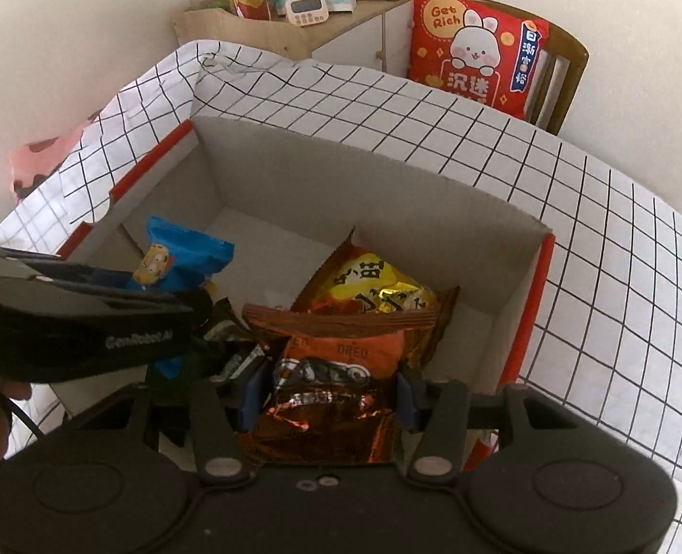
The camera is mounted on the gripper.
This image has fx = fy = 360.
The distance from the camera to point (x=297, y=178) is 25 cm.
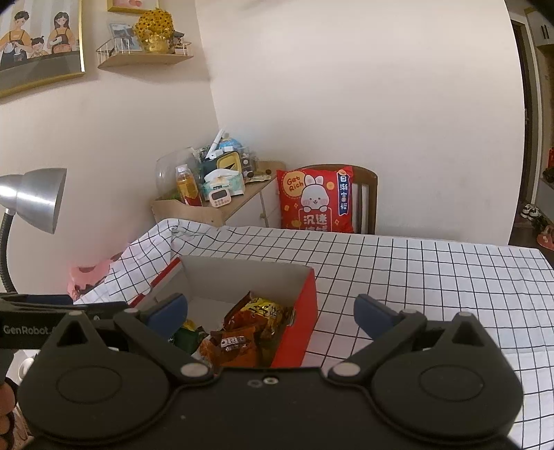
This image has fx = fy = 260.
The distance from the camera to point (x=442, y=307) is 39 cm.
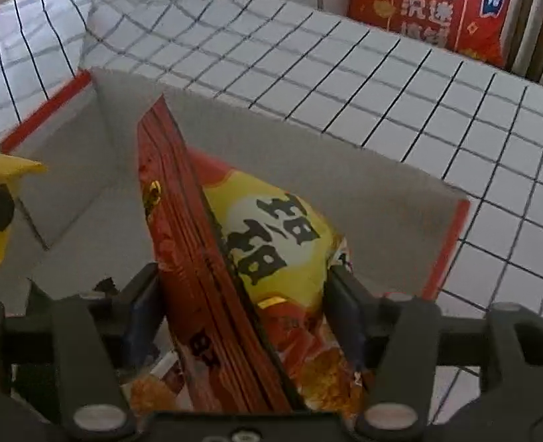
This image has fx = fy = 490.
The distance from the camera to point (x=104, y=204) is 39 cm.
